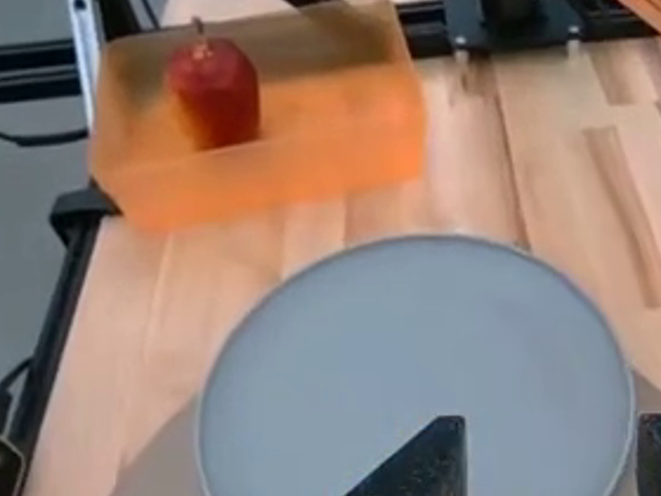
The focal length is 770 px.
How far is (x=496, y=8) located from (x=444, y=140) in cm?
15.3

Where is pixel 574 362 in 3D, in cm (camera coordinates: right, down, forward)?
(15.5, 7.2, 46.7)

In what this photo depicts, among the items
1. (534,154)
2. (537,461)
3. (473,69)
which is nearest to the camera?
(537,461)

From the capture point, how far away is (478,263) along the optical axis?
534mm

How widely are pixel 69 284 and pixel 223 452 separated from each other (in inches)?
8.43

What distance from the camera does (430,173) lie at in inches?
24.87

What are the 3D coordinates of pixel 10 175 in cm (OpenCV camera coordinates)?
(-79.6, -17.6, 218.7)

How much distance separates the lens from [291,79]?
29.19 inches

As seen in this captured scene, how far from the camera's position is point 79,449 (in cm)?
51.0

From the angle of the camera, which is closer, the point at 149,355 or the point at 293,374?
the point at 293,374

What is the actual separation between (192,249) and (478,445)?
28.3cm

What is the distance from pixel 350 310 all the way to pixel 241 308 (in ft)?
0.274

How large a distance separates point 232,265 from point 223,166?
0.073m

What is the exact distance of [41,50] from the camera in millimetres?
817

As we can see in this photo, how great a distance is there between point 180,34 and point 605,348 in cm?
45.4

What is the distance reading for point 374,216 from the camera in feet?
1.994

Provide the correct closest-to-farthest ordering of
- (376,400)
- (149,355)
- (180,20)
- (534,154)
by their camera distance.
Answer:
(376,400)
(149,355)
(534,154)
(180,20)

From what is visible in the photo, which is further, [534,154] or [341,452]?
[534,154]

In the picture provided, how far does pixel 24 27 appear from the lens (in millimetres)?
2724

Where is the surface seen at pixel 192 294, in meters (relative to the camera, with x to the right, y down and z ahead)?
(-0.096, 0.035, 0.587)

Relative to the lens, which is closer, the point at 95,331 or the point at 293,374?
the point at 293,374

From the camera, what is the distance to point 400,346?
0.504m

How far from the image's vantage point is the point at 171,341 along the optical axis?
1.835ft
